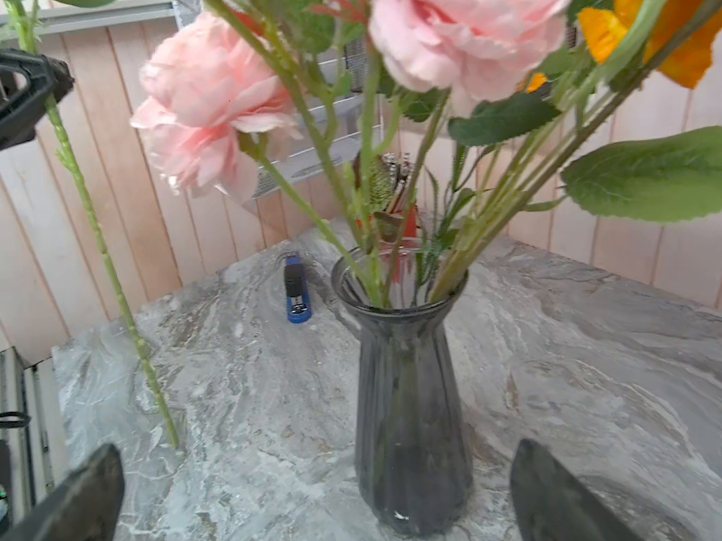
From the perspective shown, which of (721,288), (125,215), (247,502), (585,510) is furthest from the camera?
(125,215)

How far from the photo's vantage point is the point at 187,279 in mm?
829

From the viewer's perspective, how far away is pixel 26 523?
0.234 ft

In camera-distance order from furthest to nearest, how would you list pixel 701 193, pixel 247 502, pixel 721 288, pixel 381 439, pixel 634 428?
pixel 721 288 → pixel 634 428 → pixel 247 502 → pixel 381 439 → pixel 701 193

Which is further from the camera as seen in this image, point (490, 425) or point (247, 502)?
point (490, 425)

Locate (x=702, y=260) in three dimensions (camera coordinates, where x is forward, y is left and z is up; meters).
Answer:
(0.595, -0.425, 0.016)

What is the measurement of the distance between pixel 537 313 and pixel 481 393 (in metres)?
0.16

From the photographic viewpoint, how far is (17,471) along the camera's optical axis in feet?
1.56

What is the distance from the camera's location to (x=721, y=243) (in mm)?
572

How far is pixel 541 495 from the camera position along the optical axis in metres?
0.09

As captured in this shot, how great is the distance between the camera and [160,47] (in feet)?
0.52

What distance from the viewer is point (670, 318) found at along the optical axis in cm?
58.5

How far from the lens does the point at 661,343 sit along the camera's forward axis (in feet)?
1.82

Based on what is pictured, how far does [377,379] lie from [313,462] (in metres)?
0.18

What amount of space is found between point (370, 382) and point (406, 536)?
0.14 m

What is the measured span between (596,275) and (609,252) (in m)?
0.04

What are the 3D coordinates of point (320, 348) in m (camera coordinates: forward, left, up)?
(0.599, 0.059, -0.095)

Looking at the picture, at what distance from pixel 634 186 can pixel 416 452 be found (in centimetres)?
23.6

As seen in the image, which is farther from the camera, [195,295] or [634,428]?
[195,295]

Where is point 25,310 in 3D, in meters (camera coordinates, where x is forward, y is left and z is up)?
(0.659, 0.539, -0.059)

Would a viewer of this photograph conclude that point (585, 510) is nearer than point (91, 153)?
Yes

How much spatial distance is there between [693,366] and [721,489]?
143 millimetres

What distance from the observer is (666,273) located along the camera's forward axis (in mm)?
634
